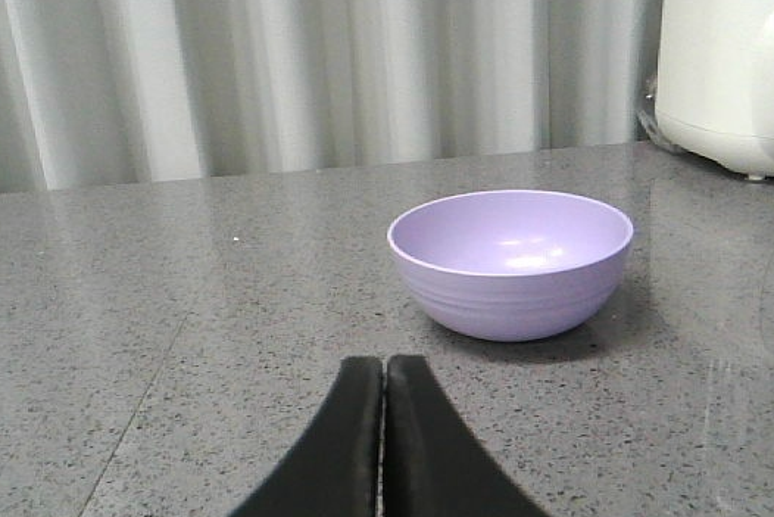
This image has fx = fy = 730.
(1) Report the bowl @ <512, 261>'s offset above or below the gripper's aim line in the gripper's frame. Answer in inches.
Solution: down 4.6 in
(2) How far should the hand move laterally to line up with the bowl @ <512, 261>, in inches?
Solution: right 3.3 in
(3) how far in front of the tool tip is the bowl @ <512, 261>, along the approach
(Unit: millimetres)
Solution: 323 mm
